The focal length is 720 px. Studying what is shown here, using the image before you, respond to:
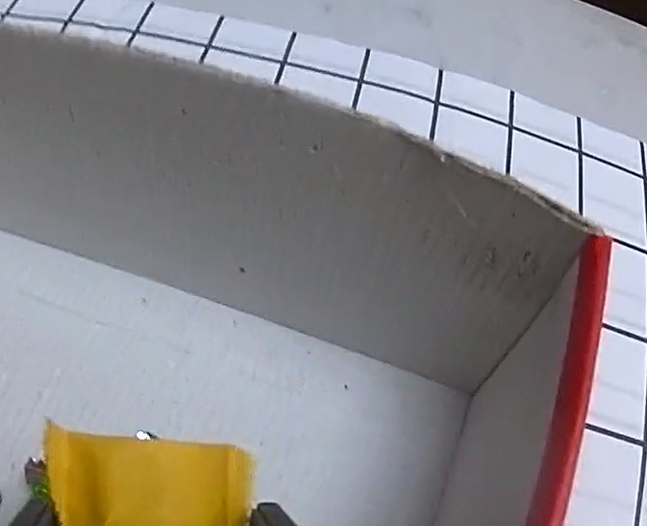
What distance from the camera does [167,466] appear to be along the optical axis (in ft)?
0.425

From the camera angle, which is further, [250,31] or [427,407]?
[250,31]

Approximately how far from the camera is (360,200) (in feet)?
0.598

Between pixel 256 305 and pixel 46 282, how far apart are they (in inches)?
3.13

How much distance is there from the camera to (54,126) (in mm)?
197

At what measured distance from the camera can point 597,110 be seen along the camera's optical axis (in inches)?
13.81

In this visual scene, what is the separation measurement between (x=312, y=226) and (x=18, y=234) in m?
0.124

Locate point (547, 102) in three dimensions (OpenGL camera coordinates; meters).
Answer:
(0.116, 0.082, -0.346)

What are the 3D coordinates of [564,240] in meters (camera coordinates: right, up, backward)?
(0.059, 0.006, -0.167)

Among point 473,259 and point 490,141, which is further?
point 490,141

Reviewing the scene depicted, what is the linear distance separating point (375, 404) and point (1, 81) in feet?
0.519

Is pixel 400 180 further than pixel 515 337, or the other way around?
pixel 515 337

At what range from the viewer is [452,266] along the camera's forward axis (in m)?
0.190

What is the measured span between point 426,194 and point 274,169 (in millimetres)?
40

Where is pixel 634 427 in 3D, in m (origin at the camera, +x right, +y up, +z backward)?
(0.125, -0.059, -0.259)

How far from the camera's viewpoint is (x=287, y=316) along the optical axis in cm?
23.5

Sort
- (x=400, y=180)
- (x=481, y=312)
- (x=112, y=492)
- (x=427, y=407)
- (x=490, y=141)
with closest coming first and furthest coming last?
(x=112, y=492) → (x=400, y=180) → (x=481, y=312) → (x=427, y=407) → (x=490, y=141)

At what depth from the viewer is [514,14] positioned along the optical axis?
38.4 cm

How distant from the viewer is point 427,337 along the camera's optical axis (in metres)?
0.220

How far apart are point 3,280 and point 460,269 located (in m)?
0.164

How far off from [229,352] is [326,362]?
34mm

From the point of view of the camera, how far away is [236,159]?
18.7cm

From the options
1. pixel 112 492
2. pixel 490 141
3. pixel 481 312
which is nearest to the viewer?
pixel 112 492
